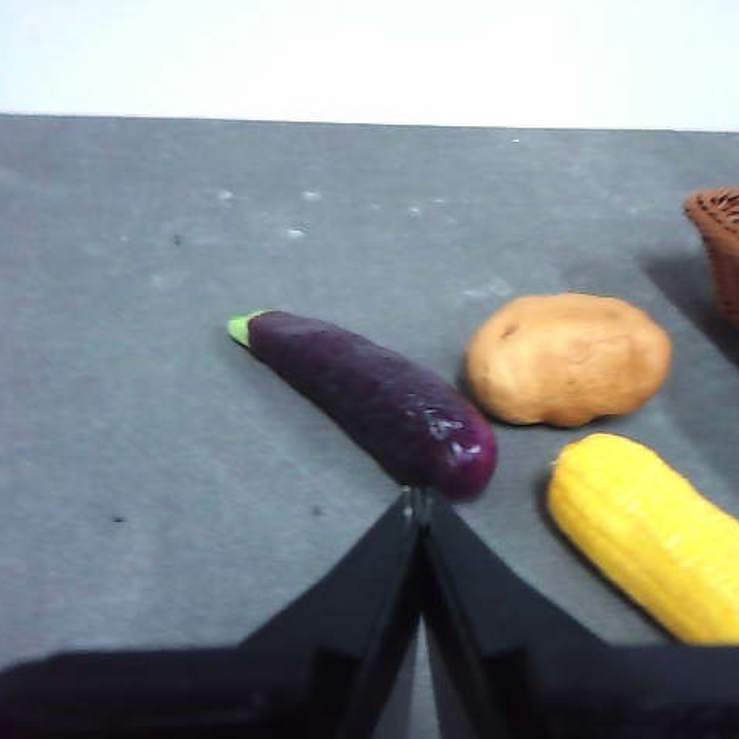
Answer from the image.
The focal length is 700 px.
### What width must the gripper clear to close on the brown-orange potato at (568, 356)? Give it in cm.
6.2cm

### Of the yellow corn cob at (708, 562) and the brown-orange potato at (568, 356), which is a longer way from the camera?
the brown-orange potato

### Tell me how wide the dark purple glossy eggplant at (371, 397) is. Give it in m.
0.042m

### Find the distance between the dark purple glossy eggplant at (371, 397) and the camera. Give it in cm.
28.9cm

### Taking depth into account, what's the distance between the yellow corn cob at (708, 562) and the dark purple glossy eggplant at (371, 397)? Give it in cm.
13.9cm

